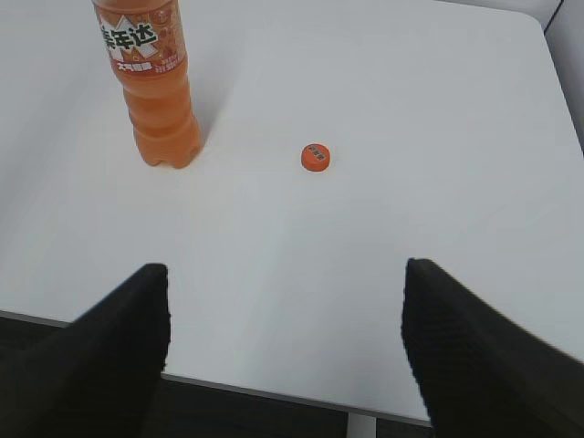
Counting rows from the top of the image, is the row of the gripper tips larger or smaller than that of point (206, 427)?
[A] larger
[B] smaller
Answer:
B
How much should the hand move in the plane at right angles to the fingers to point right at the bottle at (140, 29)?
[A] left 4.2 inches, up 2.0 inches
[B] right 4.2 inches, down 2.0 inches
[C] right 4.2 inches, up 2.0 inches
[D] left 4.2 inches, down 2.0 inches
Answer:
A
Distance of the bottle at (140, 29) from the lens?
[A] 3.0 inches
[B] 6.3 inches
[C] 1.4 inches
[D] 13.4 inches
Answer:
D
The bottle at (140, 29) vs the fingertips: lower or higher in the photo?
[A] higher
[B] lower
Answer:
A
